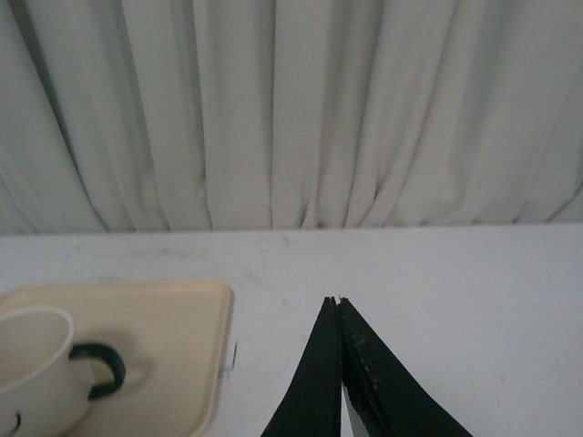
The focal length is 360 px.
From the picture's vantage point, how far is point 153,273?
20.68 inches

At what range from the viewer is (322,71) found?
452 mm

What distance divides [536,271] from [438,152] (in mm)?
223

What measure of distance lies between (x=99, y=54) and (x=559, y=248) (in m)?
0.71

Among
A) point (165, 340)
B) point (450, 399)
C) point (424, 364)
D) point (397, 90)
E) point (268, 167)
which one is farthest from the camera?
point (268, 167)

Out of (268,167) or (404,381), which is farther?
(268,167)

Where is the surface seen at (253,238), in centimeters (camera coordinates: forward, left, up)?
(59.9, 6.3, -2.5)

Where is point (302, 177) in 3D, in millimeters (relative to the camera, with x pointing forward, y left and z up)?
(546, -17, 67)

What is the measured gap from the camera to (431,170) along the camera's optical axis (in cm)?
55.2

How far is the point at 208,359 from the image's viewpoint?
39.3 cm

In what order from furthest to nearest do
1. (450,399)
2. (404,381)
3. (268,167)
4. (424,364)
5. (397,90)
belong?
1. (268,167)
2. (397,90)
3. (424,364)
4. (450,399)
5. (404,381)

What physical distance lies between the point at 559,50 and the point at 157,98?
0.52 metres

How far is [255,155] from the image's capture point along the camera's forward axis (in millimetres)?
525

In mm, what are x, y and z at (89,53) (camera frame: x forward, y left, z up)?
(433, 243, 205)

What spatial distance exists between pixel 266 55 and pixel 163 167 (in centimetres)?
21.7

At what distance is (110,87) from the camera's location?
46.1 centimetres

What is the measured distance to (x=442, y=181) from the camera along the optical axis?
564mm

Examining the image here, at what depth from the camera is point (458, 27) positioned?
1.446 ft

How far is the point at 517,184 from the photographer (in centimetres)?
56.8

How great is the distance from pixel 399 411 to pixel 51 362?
318mm

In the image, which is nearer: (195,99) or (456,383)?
(456,383)

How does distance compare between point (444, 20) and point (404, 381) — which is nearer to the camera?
point (404, 381)

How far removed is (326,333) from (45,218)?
655 mm
